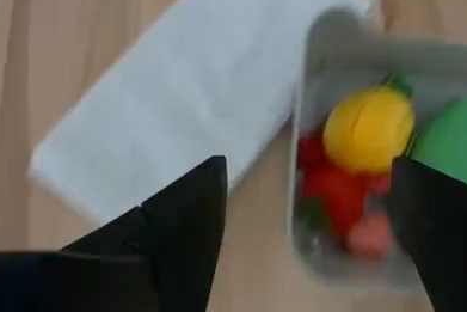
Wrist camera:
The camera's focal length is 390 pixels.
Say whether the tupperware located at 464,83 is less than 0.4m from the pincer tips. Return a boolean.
True
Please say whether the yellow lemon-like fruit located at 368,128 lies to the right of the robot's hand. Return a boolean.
True
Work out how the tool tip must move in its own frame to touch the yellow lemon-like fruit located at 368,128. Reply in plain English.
Go 0.043m right, 0.030m down and 0.108m forward.
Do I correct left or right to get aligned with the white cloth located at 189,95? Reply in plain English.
Left, no doubt.
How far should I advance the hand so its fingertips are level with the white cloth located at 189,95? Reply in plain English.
Close to 0.155m.
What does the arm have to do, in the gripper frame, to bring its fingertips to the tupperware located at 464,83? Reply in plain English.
The gripper should go 0.127m right, 0.022m down and 0.173m forward.
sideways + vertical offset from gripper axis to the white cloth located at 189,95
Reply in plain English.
Move 0.069m left and 0.025m down.
